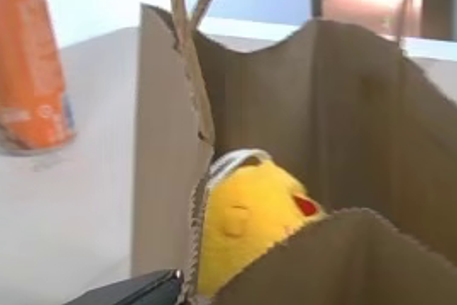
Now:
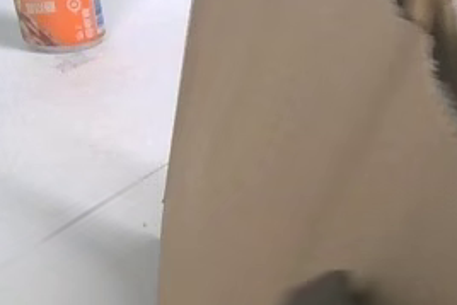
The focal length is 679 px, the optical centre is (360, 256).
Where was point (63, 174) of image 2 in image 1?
[39, 270]
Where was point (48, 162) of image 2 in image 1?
[24, 260]
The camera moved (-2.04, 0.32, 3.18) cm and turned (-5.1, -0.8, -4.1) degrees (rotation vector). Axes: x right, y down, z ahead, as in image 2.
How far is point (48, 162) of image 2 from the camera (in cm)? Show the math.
In image 1: (24, 260)
Lens distortion: small
Corrected for the turn = (24, 260) rotated by (5.1, 0.8, 4.1) degrees = (37, 176)
Parallax in y = 176 − 162 = 14 px
Pixels from centre = 176 − 256 = -80 px
Depth = (focal length × move down − pixels from centre × move ahead) / parallax = (679 × 0.32 − (-80) × 3.18) / 14 = (217.28 − (-254.4)) / 14 = 471.68 / 14 = 33.7 cm
